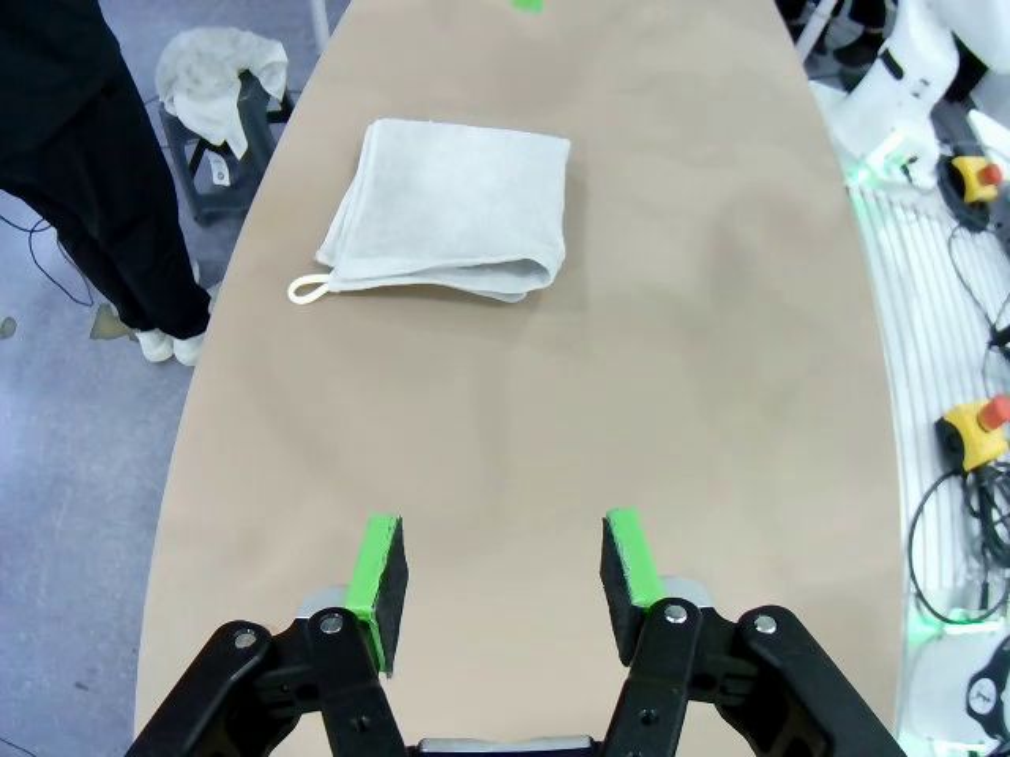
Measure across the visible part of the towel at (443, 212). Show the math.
Actual size ~ 19.5 cm
Endpoints: (338, 212), (562, 212)
Size in pixels = 562 - 338 = 224 px
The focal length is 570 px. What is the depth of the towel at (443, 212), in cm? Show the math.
Depth = focal length * actual size / size in pixels = 570 * 19.5 / 224 = 49.6 cm
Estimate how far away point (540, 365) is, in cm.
43.0
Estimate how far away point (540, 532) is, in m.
0.387
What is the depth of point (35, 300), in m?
1.364
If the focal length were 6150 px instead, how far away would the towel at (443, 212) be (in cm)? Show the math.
Depth = focal length * actual size / size in pixels = 6150 * 19.5 / 224 = 535.4 cm
